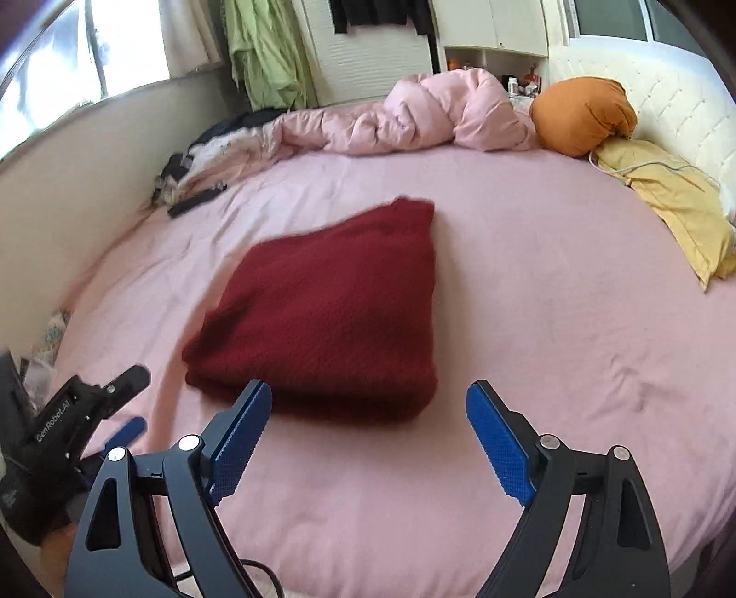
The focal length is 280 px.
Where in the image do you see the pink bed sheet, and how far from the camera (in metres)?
(552, 322), 0.257 metres

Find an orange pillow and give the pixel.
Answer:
(584, 115)

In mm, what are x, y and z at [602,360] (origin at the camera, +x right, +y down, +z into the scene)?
(242, 53, 211)

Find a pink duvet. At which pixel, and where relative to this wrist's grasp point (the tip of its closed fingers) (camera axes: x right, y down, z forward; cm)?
(414, 115), offset (13.2, -56.8, 51.1)

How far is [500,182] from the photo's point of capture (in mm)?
506

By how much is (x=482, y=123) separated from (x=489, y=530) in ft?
2.659

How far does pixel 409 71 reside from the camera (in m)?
1.091

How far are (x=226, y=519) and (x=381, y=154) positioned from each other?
2.699 feet

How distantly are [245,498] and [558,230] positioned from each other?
533 millimetres

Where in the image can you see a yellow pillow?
[672,198]

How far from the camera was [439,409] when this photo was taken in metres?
0.218

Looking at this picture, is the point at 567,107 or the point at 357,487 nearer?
the point at 357,487

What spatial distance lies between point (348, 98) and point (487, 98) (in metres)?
1.006

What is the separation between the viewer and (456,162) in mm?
603

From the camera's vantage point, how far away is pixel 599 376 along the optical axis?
20.2 centimetres

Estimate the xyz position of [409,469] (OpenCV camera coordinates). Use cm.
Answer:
(3.2, 12.0, 18.5)

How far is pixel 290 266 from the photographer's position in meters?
0.302

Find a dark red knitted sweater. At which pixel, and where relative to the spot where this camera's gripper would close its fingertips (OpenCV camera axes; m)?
[331, 313], offset (-0.030, -0.032, 0.110)

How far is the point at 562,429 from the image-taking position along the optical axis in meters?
0.179

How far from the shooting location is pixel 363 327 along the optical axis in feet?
0.747

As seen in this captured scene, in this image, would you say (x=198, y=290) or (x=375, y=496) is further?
(x=198, y=290)

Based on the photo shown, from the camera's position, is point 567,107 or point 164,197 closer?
point 567,107
